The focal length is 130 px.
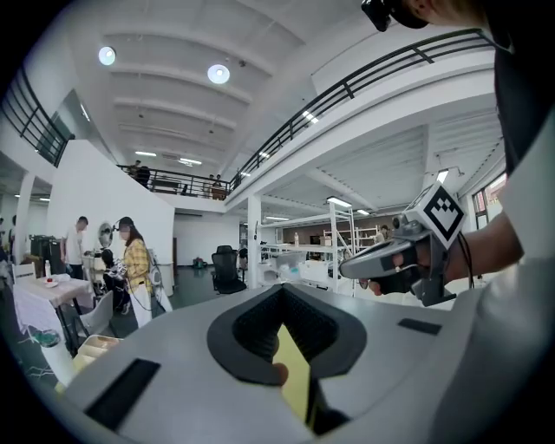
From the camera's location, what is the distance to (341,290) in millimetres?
1613

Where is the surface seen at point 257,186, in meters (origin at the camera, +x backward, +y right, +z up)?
(-2.961, -0.512, 0.764)

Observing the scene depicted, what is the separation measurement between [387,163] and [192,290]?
521.7 centimetres

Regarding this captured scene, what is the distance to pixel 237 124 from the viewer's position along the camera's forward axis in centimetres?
507.0

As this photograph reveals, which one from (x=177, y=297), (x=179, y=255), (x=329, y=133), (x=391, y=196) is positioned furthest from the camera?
(x=179, y=255)

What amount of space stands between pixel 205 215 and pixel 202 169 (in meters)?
3.636

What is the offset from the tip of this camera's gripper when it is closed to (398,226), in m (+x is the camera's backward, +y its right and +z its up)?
(-0.060, 0.186, 0.040)

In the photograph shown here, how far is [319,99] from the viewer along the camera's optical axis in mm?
1824

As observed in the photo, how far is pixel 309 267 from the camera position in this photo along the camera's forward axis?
1666 mm

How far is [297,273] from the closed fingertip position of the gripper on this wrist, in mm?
2002

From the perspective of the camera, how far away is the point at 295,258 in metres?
2.195

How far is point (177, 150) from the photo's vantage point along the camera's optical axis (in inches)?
225.89

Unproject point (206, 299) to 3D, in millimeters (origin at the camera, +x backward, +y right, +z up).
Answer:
(-2329, -1544, -1728)

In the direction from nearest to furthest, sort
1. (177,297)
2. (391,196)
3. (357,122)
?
(357,122)
(177,297)
(391,196)

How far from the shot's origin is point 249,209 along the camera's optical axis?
321.3 centimetres

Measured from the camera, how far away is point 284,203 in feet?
14.517

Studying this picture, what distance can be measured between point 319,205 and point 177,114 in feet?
23.277

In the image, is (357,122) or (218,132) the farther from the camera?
(218,132)

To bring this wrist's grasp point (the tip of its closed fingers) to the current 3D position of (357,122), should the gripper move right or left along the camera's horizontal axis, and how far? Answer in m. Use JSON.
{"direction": "right", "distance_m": 0.893}

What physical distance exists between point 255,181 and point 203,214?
12.414 ft

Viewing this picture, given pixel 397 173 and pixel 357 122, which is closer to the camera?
pixel 357 122

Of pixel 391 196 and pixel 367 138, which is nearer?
pixel 367 138

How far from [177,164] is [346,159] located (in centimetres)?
855.5

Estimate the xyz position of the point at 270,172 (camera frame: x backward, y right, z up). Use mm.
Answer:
(-2530, -165, 936)

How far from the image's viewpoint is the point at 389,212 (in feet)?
15.954

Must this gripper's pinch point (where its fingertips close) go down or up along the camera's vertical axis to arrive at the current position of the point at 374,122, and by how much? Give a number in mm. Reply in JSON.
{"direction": "up", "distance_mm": 1081}

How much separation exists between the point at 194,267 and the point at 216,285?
3946 mm
